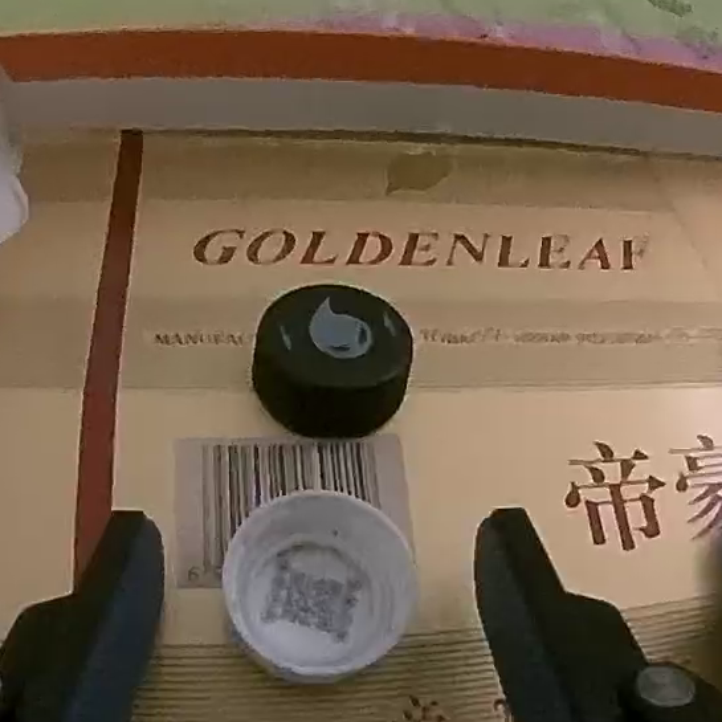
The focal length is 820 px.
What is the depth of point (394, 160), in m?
0.210
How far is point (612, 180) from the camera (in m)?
0.216
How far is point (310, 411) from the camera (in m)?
0.146
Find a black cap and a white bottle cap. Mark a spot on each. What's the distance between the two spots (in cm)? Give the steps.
Black cap: at (330, 346), depth ≈ 14.9 cm
White bottle cap: at (315, 574), depth ≈ 13.3 cm
Difference across the image ≈ 3.8 cm
Depth difference = 14.9 − 13.3 = 1.6 cm
Total distance = √(difference across the image² + depth difference²) = √(3.8² + 1.6²) = 4.1 cm
